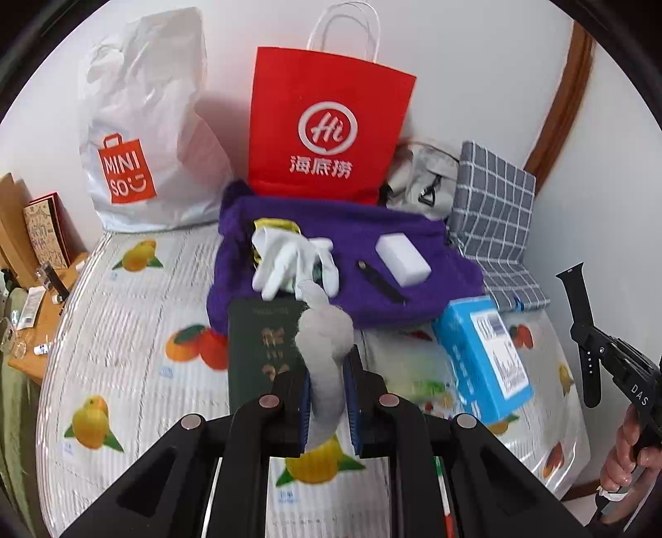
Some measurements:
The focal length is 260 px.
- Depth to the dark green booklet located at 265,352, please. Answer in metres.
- approx. 0.198 m
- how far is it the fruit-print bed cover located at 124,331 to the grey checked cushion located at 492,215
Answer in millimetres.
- approx. 615 mm
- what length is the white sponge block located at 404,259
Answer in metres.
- approx. 0.090 m
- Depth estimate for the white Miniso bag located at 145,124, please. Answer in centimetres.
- approx. 18.5 cm
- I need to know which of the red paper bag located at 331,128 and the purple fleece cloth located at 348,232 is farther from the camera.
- the purple fleece cloth
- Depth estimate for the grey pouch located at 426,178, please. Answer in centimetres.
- approx. 41.3 cm
